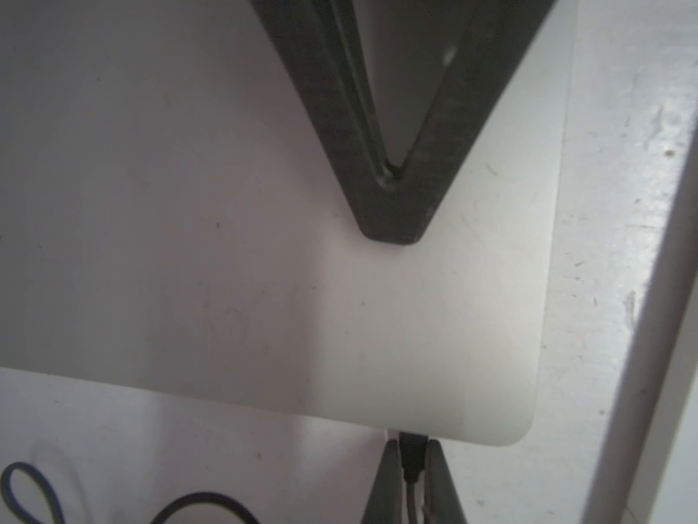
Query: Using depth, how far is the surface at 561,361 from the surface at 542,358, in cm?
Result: roughly 0.5 cm
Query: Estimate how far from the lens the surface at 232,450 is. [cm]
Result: roughly 11.5 cm
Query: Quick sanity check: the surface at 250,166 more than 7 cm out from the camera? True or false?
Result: true
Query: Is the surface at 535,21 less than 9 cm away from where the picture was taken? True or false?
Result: true
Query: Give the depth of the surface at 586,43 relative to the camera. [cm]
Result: roughly 7.0 cm
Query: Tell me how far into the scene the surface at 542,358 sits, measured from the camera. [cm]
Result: roughly 7.9 cm
